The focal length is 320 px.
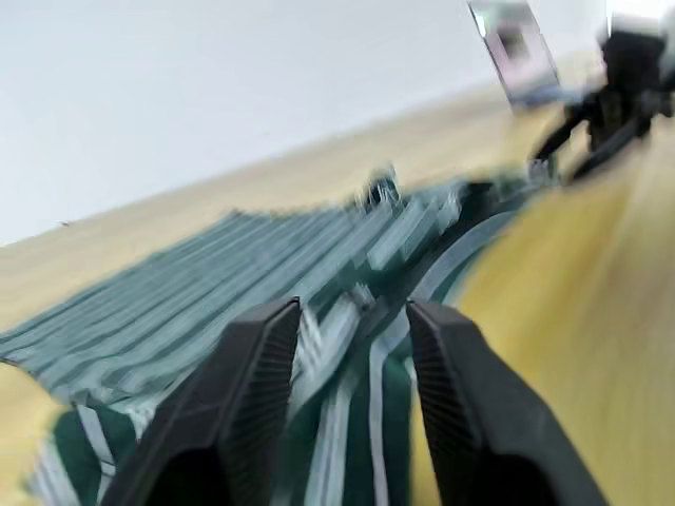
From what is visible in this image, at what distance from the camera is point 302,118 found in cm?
81.6

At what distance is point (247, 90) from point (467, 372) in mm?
847

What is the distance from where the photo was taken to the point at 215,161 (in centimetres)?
74.4

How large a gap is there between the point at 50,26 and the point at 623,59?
80.1 cm

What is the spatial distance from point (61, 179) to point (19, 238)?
0.454 ft

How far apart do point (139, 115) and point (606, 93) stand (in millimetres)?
748

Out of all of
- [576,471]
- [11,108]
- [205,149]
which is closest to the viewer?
[576,471]

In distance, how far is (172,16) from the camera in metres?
0.613

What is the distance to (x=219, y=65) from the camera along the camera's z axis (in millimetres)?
694

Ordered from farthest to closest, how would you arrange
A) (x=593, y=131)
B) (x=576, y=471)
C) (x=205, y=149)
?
(x=205, y=149), (x=593, y=131), (x=576, y=471)

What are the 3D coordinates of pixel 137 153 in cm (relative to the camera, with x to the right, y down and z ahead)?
(-41.9, -24.7, 65.4)

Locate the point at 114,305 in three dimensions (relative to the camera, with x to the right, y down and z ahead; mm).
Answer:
(-215, 29, 301)

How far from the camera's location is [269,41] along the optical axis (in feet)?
2.407

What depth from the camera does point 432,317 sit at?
0.079 metres

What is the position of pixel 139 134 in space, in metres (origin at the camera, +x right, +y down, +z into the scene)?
(-0.410, -0.282, 0.645)

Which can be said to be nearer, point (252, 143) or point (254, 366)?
point (254, 366)

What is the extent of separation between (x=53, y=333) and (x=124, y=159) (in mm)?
500

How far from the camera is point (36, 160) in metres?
0.563

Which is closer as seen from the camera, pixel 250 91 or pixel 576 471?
pixel 576 471

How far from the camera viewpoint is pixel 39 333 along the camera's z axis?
0.282 meters

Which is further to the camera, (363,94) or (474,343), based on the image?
(363,94)

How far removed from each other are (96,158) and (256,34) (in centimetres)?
43.4

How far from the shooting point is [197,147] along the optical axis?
28.12 inches
